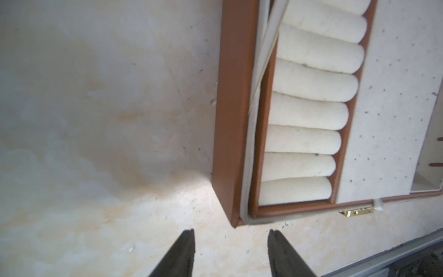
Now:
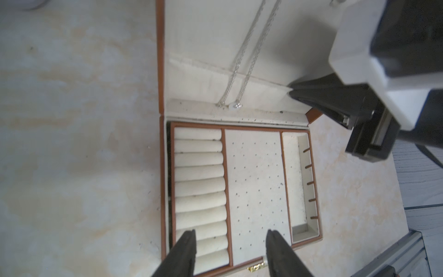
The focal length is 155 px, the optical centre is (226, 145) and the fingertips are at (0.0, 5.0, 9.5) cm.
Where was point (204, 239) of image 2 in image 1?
[304, 152]
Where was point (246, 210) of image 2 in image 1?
[375, 121]
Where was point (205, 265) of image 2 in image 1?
[298, 192]
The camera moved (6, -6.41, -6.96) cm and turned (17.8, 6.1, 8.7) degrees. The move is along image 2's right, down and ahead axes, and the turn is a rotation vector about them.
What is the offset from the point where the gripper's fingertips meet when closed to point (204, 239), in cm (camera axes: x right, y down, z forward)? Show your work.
Same point in image 1: (304, 152)
Lens distortion: small
With the camera's turn undone = (304, 152) rotated by (-17.8, -6.1, -8.7) degrees = (291, 190)
Parallax in x = 291 - 204 = 87 px
Pixels from centre = 291 - 226 = 65 px
Depth = (focal length · move right - pixels from centre · move ahead) / parallax = (155 · 6 - 65 · (-6.96)) / 87 = (930 - (-452.4)) / 87 = 1382.4 / 87 = 15.9 cm
Right of the camera ≈ -2.3 cm
Down from the camera ≈ 9.0 cm
From the fingertips = (right, down, depth) - fingertips = (-2.3, 9.0, 15.9) - (0.0, 5.0, 9.5) = (-2.3, 4.0, 6.4) cm
If I closed now, would that point be between the fingertips? no
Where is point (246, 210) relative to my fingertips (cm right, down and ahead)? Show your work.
Same point in image 1: (375, 121)
Lens distortion: small
With the camera's turn undone = (375, 121) rotated by (-17.8, -6.1, -8.7) degrees = (343, 150)
Parallax in x = 343 - 246 = 97 px
Pixels from centre = 343 - 226 = 117 px
Depth = (focal length · move right - pixels from centre · move ahead) / parallax = (155 · 6 - 117 · (-6.96)) / 97 = (930 - (-814.32)) / 97 = 1744.32 / 97 = 18.0 cm
Right of the camera ≈ 2.3 cm
Down from the camera ≈ 7.0 cm
From the fingertips = (right, down, depth) - fingertips = (2.3, 7.0, 18.0) - (0.0, 5.0, 9.5) = (2.3, 2.0, 8.5) cm
If I closed now, would that point be between the fingertips? no
